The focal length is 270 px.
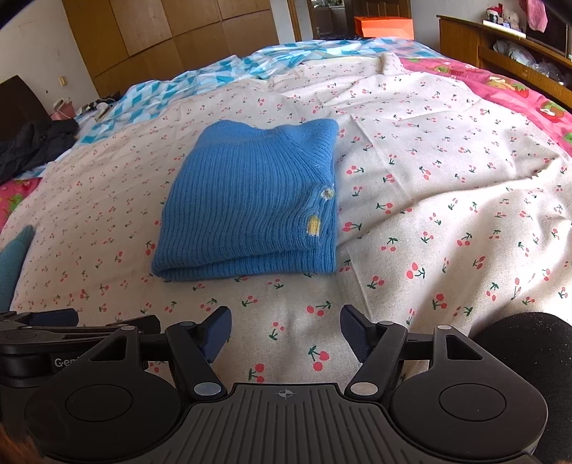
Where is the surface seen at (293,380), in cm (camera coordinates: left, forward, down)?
(-0.5, 16.1, 8.9)

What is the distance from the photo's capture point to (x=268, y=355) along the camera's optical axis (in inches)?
6.91

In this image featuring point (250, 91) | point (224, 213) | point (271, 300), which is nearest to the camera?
point (271, 300)

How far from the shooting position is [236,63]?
90.5 centimetres

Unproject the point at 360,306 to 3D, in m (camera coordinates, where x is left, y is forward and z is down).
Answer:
(-0.051, 0.175, 0.042)

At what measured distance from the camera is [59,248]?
1.016 ft

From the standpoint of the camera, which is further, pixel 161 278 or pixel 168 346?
pixel 161 278

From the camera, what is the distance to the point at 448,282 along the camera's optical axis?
0.18m

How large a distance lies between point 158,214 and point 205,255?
0.13 meters

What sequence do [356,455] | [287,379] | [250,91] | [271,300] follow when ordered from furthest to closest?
1. [250,91]
2. [271,300]
3. [287,379]
4. [356,455]

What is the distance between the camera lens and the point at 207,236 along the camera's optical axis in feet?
0.72

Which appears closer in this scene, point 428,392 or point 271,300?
point 428,392

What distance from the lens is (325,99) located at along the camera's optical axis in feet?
1.42

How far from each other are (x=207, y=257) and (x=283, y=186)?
0.09 metres

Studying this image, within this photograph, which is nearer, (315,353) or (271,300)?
(315,353)

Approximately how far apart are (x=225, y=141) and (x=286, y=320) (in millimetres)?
217

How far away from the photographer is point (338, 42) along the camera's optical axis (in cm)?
91.9

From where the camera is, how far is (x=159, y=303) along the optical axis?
8.70 inches

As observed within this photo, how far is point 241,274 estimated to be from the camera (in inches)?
8.81

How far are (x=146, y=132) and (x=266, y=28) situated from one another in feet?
6.70

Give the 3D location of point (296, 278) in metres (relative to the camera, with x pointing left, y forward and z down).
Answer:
(-0.008, 0.212, 0.026)

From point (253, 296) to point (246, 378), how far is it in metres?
0.06

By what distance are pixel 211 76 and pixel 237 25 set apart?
5.322 ft
